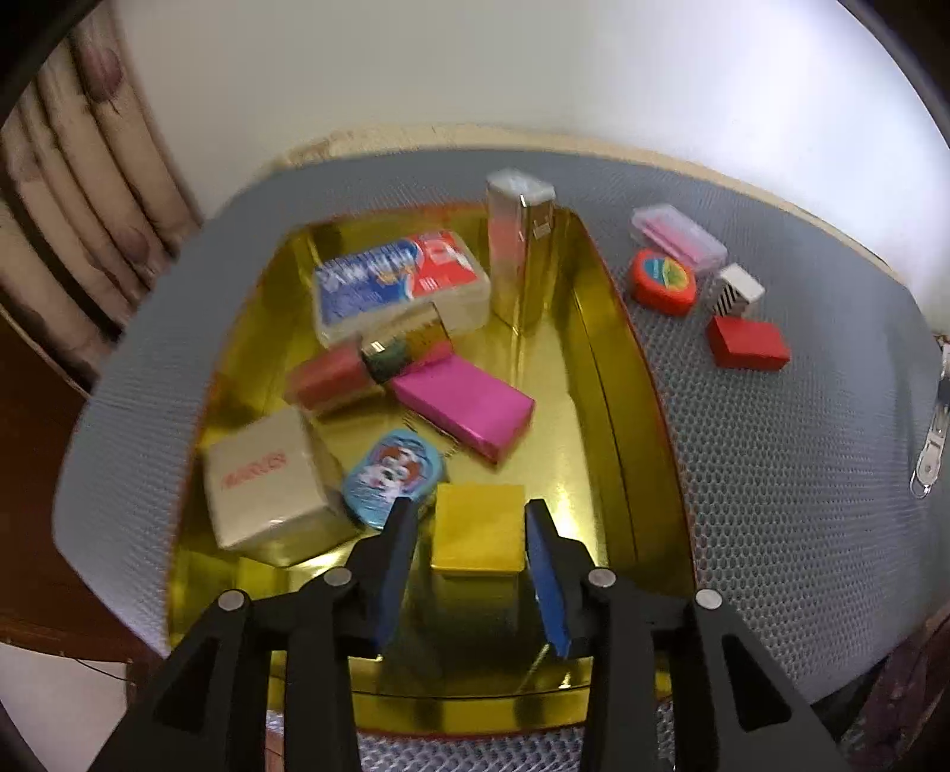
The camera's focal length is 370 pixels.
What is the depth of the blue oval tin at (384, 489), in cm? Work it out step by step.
Physical span ~ 4.0 cm
Endpoints: (357, 520), (428, 443)
Apparent span = sqrt((428 - 357)**2 + (520 - 443)**2) = 105 px
Depth = focal length * physical span / apparent span = 370 * 4.0 / 105 = 14.1 cm
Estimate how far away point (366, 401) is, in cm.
18.3
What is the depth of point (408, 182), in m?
0.31
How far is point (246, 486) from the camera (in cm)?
10.7
